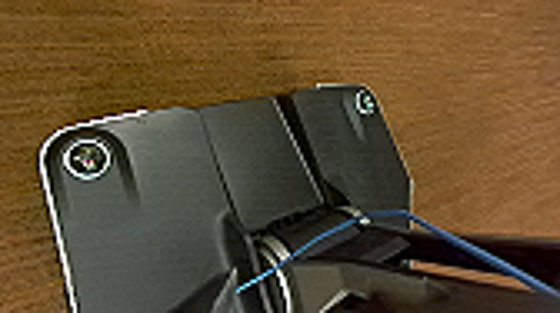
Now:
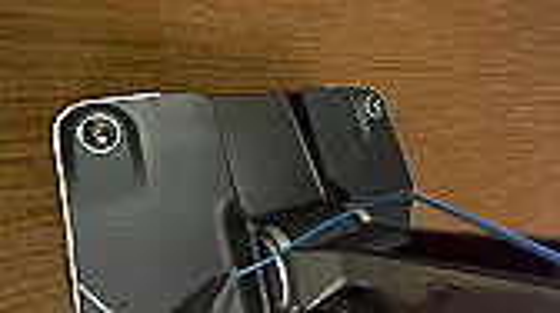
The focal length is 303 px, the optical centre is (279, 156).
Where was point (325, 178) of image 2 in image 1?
[321, 182]
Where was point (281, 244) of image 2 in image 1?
[281, 257]
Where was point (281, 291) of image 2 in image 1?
[284, 300]
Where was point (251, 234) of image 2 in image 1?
[251, 248]
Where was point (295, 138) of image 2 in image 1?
[288, 142]
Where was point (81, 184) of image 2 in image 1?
[72, 213]
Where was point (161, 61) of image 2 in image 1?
[145, 73]
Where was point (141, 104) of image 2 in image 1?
[128, 124]
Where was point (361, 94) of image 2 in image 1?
[351, 91]
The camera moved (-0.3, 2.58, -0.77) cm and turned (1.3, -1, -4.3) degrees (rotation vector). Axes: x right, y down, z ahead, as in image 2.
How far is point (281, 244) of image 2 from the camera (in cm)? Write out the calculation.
Same point in image 1: (281, 257)
Lens distortion: small
With the camera's turn undone = (281, 257) rotated by (-1.3, 1, 4.3) degrees = (278, 265)
Parallax in y = 265 - 244 = 21 px
Pixels from centre = 265 - 156 = 109 px
Depth = (focal length * move down - pixels from centre * move ahead) / parallax = (303 * 2.58 - 109 * (-0.77)) / 21 = (781.74 - (-83.93)) / 21 = 865.67 / 21 = 41.2 cm
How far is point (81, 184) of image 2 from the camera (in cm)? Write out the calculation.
Same point in image 1: (72, 213)
Lens distortion: small
With the camera's turn undone = (72, 213) rotated by (-1.3, 1, 4.3) degrees = (75, 204)
Parallax in y = 204 - 184 = 20 px
Pixels from centre = 204 - 156 = 48 px
Depth = (focal length * move down - pixels from centre * move ahead) / parallax = (303 * 2.58 - 48 * (-0.77)) / 20 = (781.74 - (-36.96)) / 20 = 818.7 / 20 = 40.9 cm
